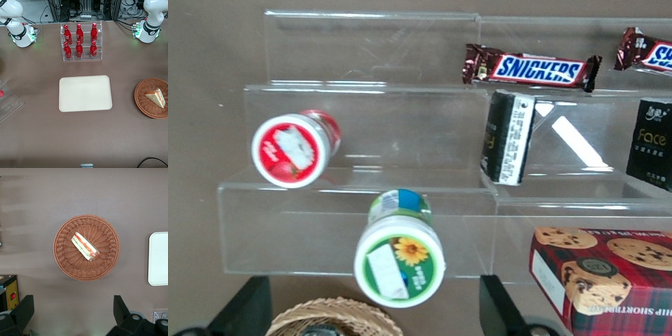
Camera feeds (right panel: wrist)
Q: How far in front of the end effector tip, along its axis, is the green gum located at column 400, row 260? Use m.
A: 0.056
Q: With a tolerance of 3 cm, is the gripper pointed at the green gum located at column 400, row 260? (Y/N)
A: Y
